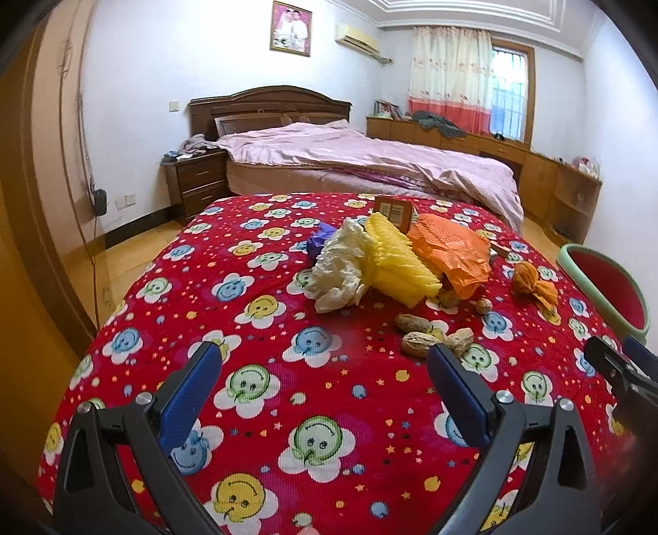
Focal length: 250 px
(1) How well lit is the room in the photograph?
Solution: The room is brightly and fairly evenly lit.
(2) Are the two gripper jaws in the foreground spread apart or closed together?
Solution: The two gripper jaws are spread apart.
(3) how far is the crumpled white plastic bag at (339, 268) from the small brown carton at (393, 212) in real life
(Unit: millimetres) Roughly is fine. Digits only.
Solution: 114
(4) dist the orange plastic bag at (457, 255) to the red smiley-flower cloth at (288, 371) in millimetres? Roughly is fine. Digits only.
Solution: 172
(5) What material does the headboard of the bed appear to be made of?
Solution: The headboard appears to be made of dark brown wood.
